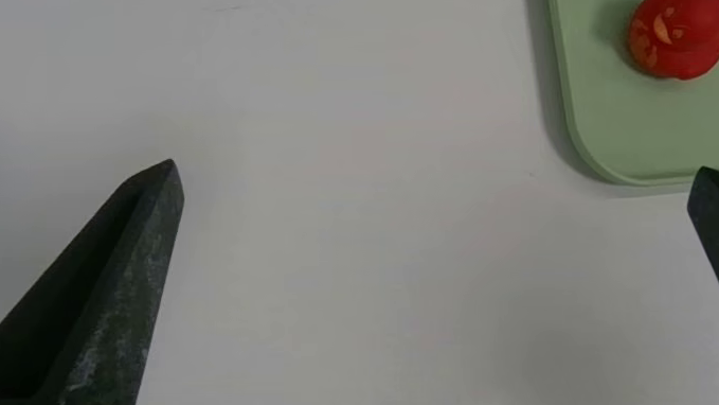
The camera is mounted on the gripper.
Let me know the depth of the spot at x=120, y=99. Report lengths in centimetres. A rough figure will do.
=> Depth: 28 centimetres.
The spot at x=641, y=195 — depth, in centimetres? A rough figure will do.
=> Estimated at 32 centimetres.
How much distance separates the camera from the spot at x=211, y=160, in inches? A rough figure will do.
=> Estimated at 11 inches.
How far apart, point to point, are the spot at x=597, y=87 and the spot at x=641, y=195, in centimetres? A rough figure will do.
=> About 6 centimetres.
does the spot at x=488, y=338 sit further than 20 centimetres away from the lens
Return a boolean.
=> true
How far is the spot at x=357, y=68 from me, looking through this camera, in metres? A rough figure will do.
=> It's about 0.30 metres away.
